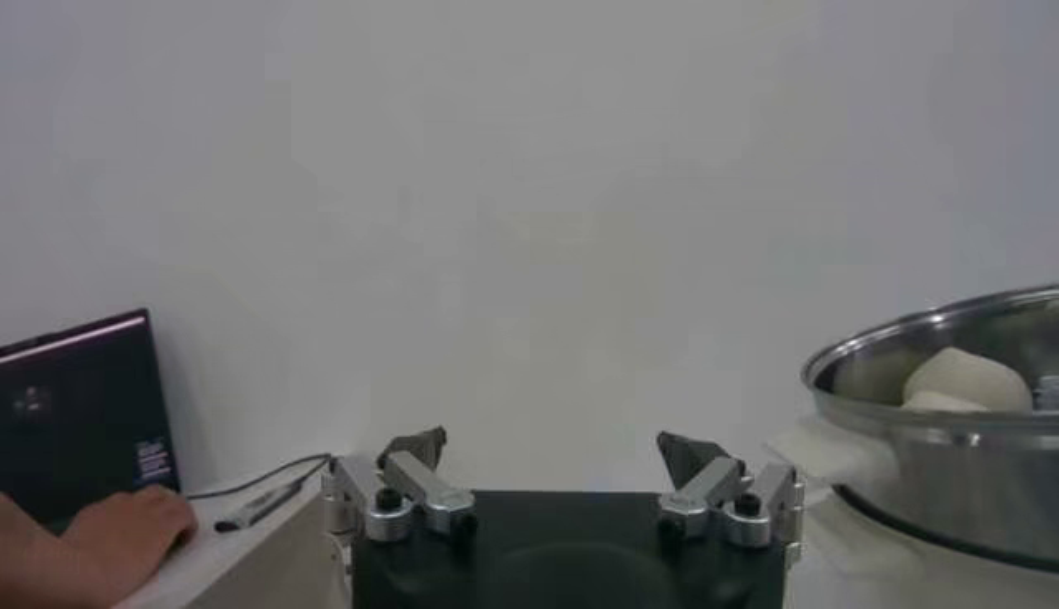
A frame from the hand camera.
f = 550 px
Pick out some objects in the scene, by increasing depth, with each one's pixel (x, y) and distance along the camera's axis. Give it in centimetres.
silver metal pot: [982, 484], 26.3 cm
gray pen: [260, 507], 52.7 cm
black laptop: [83, 416], 73.0 cm

